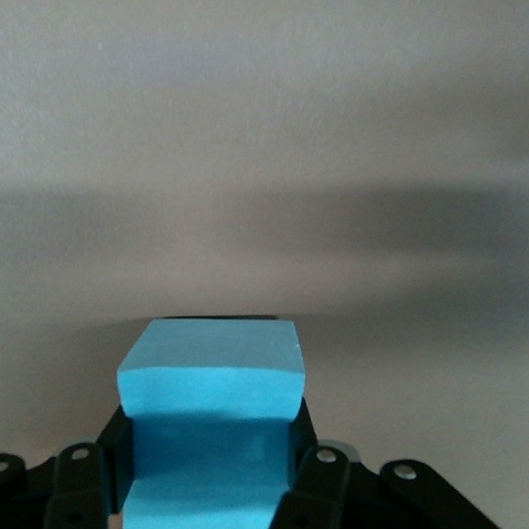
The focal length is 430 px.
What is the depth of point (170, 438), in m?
0.133
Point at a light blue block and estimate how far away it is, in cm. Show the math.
Location: (212, 388)
Edges: (133, 424), (288, 424)
Apparent span = 288 - 133 = 155 px
True span ~ 4.8 cm
Depth = focal length * true span / apparent span = 430 * 4.8 / 155 = 13.3 cm
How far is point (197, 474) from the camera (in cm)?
13.4
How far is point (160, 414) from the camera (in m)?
0.131
